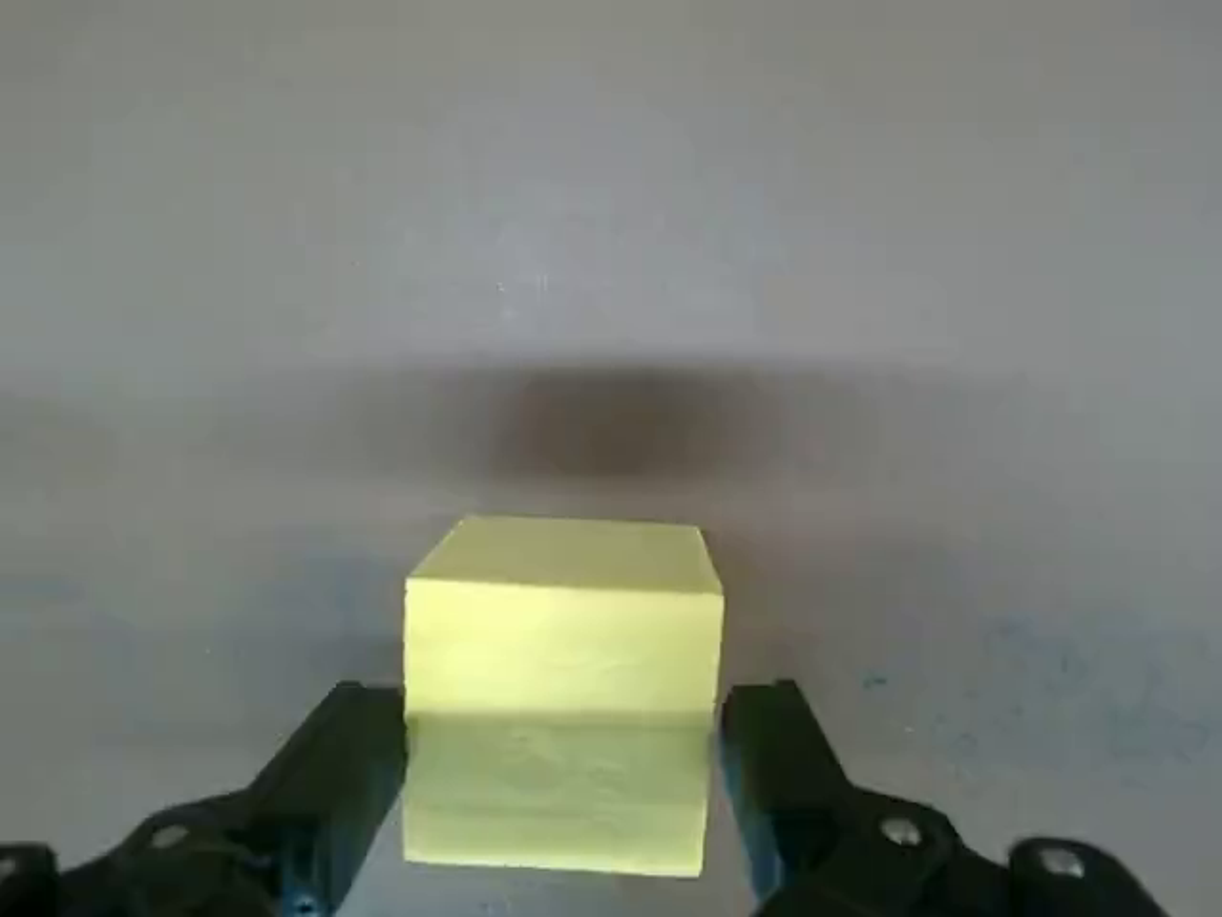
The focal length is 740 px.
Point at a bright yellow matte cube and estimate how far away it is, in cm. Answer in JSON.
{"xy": [562, 639], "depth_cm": 13.8}
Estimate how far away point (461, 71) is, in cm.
18.3
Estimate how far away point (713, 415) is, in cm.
19.5
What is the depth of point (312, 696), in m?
0.206
